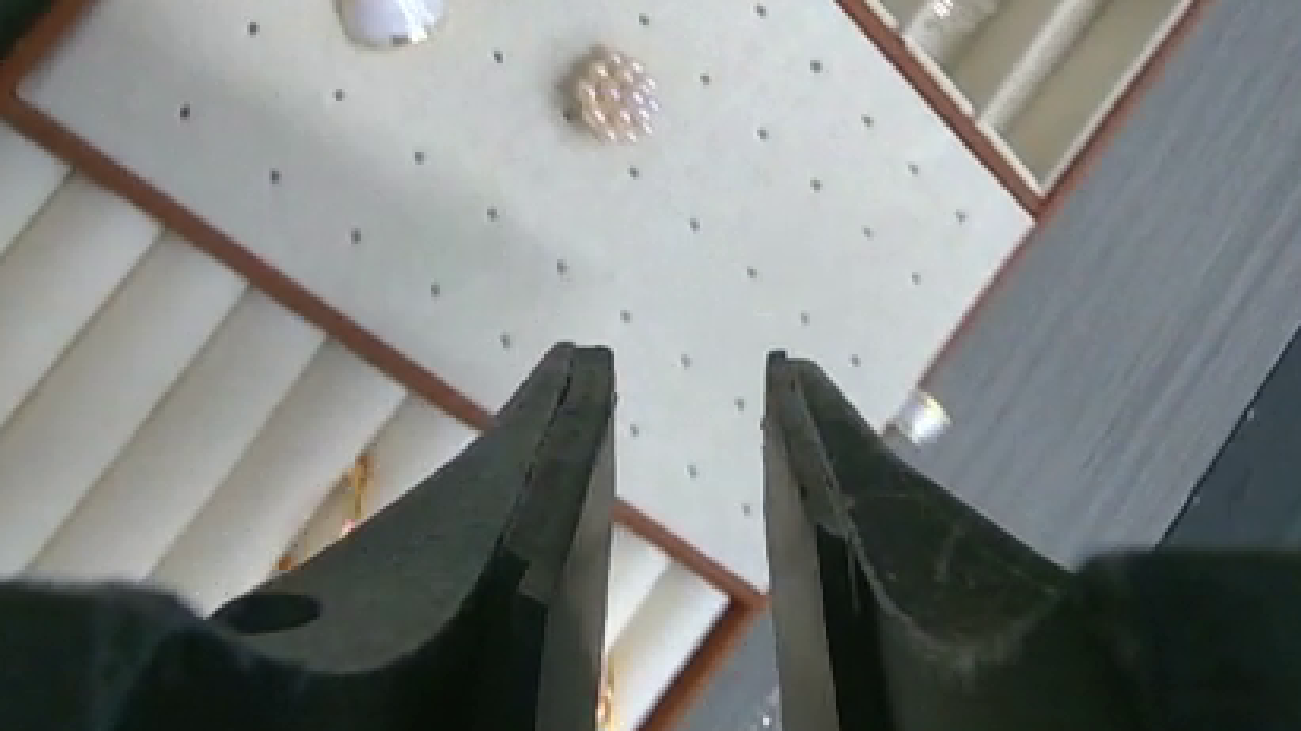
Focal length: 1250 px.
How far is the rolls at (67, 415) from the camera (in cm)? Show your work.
Real size ≈ 1.3 cm
Opposite edges: (37, 391), (116, 454)
Size in the image = √((116 − 37)² + (454 − 391)²) = 101 px
Depth = focal length × real size ÷ size in the image = 1250 × 1.3 ÷ 101 = 16.1 cm
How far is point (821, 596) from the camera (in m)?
0.081
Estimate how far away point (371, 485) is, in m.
0.189
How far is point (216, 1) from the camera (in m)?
0.163
